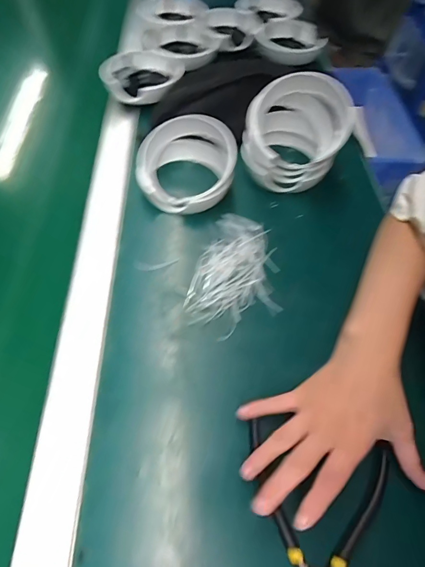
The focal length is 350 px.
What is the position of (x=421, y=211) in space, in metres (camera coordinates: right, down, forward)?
(0.189, -0.065, 0.315)

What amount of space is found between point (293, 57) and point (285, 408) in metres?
0.589

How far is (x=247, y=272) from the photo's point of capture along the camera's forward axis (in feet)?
1.289

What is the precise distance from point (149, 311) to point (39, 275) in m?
0.674

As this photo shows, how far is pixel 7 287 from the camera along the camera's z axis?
90.4cm

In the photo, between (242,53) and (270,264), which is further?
(242,53)

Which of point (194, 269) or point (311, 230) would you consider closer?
point (194, 269)

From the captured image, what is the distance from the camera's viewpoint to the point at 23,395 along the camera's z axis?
36.93 inches

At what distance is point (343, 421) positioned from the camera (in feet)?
0.891

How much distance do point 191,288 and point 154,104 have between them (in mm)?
327

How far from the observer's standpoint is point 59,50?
1.543 m

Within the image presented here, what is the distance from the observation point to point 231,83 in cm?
48.7

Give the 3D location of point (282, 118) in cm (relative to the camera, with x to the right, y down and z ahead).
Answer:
(10.0, -23.4, 49.4)

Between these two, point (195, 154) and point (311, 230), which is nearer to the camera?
point (311, 230)

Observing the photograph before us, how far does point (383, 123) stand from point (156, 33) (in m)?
0.715

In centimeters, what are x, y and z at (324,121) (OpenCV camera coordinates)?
(15.8, -22.8, 49.1)

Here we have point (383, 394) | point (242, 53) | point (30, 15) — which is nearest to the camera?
point (383, 394)

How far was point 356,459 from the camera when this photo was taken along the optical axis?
0.260 meters

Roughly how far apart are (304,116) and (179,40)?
0.341 meters

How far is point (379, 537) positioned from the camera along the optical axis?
297 millimetres

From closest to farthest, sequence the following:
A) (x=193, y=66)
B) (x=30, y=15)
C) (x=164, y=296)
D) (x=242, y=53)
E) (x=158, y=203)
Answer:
(x=164, y=296) → (x=158, y=203) → (x=193, y=66) → (x=242, y=53) → (x=30, y=15)

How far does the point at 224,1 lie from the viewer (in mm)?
936

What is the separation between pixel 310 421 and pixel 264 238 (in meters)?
0.223
